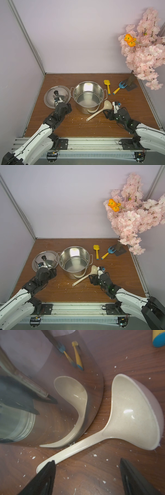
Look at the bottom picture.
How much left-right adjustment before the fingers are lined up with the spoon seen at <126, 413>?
2.5 inches right
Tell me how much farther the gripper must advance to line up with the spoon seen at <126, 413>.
2.2 inches
